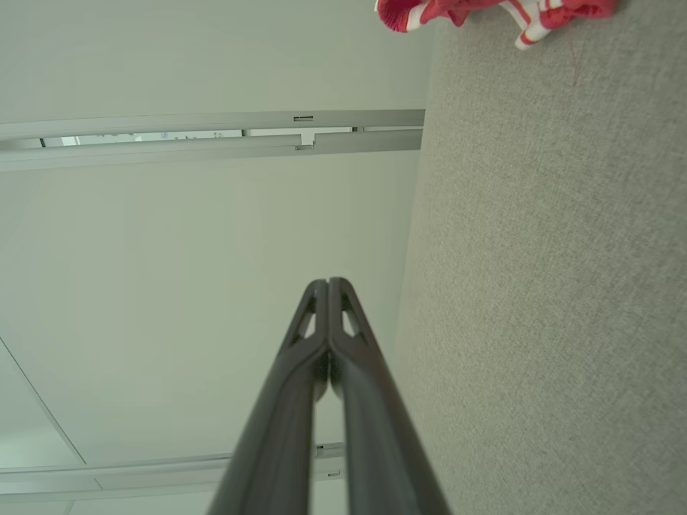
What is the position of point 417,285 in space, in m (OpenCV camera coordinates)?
(0.083, 0.031, 0.421)

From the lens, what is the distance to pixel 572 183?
0.603 feet

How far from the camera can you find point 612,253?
16.5 centimetres

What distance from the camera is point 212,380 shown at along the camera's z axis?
3.089 ft

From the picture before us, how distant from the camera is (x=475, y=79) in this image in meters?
0.27

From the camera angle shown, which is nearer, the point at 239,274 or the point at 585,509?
the point at 585,509

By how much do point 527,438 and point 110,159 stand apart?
696mm

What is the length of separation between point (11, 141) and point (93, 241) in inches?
8.43

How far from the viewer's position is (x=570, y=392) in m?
0.19

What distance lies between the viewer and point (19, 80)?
0.54 metres

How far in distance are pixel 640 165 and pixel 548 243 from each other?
0.06 metres

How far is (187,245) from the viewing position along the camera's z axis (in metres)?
0.73

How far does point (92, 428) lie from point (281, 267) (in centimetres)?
73.9

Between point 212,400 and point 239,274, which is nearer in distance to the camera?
point 239,274

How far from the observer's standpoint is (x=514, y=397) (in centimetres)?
24.2

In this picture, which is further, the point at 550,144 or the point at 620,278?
the point at 550,144

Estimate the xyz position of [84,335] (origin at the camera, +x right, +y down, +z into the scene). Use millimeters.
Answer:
(-590, 180, 804)

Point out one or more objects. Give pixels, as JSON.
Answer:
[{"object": "jersey", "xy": [483, 4]}]
